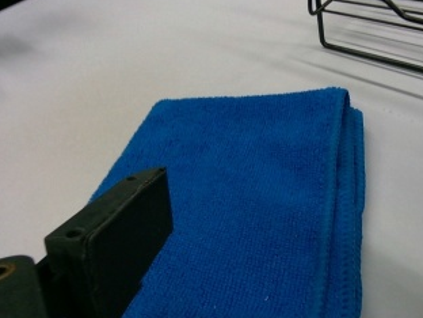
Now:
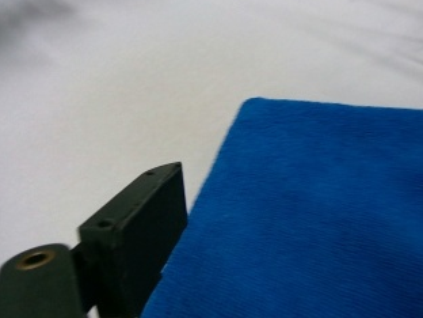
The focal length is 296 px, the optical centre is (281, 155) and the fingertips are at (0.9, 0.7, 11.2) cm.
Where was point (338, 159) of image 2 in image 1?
[219, 138]
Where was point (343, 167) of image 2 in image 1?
[223, 144]
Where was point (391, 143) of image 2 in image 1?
[260, 121]
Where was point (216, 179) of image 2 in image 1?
[121, 161]
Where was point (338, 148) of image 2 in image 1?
[220, 130]
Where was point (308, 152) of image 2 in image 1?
[197, 135]
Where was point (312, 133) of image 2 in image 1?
[202, 121]
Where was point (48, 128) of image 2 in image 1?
out of view
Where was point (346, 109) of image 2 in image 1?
[229, 100]
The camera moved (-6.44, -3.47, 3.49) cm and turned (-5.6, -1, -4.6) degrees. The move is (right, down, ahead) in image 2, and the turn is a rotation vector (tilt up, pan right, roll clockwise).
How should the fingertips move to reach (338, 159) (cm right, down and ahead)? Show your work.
Match in image 1: (219, 138)
Lens distortion: small
Corrected for the turn = (219, 138) rotated by (5.6, 1, 4.6) degrees = (226, 104)
Parallax in x = 226 − 338 = -112 px
Pixels from centre = 226 − 281 = -55 px
Depth = (focal length × move right − pixels from centre × move ahead) / parallax = (296 × (-6.44) − (-55) × 3.49) / (-112) = (-1906.24 − (-191.95)) / (-112) = -1714.29 / (-112) = 15.3 cm
Right of the camera = (x − centre x) × depth / focal length = (338 − 281) × 15.3 / 296 = 2.9 cm
Down from the camera = (y − centre y) × depth / focal length = (159 − 155) × 15.3 / 296 = 0.2 cm
From the fingertips = (right, down, depth) − fingertips = (2.9, 0.2, 15.3) − (0.9, 0.7, 11.2) = (2.0, -0.5, 4.1) cm
Would the fingertips close on that exact spot? no
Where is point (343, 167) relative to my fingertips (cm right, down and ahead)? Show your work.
Match in image 1: (223, 144)
Lens distortion: small
Corrected for the turn = (223, 144) rotated by (5.6, 1, 4.6) degrees = (230, 110)
Parallax in x = 230 − 343 = -113 px
Pixels from centre = 230 − 281 = -51 px
Depth = (focal length × move right − pixels from centre × move ahead) / parallax = (296 × (-6.44) − (-51) × 3.49) / (-113) = (-1906.24 − (-177.99)) / (-113) = -1728.25 / (-113) = 15.3 cm
Right of the camera = (x − centre x) × depth / focal length = (343 − 281) × 15.3 / 296 = 3.2 cm
Down from the camera = (y − centre y) × depth / focal length = (167 − 155) × 15.3 / 296 = 0.6 cm
From the fingertips = (right, down, depth) − fingertips = (3.2, 0.6, 15.3) − (0.9, 0.7, 11.2) = (2.3, -0.1, 4.1) cm
Would the fingertips close on that exact spot? no
